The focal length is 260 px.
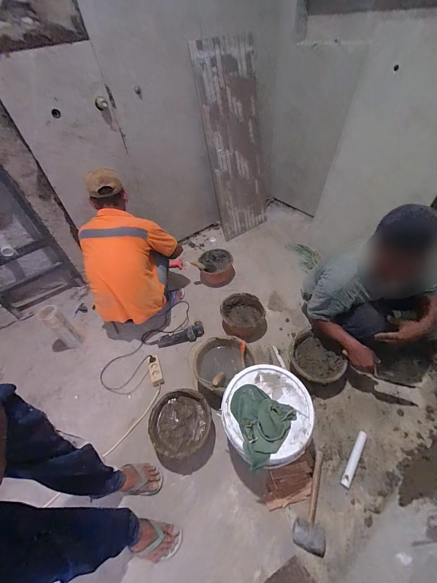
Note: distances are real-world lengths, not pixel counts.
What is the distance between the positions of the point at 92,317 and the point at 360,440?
1652 millimetres

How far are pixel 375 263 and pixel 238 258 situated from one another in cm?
116.9

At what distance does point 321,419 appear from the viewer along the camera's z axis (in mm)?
1166

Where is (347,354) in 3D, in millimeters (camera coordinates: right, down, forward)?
(592, 291, 1172)

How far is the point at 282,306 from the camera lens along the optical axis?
1.594 metres

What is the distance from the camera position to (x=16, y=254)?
5.242 ft

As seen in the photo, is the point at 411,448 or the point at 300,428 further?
the point at 411,448

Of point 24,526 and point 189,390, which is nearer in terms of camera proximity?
point 24,526

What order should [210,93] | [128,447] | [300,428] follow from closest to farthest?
1. [300,428]
2. [128,447]
3. [210,93]

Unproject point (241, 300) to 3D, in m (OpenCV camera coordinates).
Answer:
(0.134, 0.053, 1.503)

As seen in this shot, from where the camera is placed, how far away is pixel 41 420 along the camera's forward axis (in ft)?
2.062

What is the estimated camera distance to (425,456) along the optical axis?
3.349 feet

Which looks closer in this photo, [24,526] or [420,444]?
[24,526]

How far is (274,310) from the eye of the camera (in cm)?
159.5

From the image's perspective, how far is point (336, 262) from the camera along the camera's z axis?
109.7 centimetres

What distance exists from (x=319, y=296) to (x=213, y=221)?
1.387m

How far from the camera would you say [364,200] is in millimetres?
1778

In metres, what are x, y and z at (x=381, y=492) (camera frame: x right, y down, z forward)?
(0.619, 0.763, 0.970)

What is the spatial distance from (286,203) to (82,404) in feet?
7.607

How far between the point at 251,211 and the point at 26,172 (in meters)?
1.529

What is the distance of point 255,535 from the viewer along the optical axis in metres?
0.920

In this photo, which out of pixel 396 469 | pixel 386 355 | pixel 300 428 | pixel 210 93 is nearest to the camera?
pixel 300 428

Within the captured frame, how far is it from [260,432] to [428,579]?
43.5cm
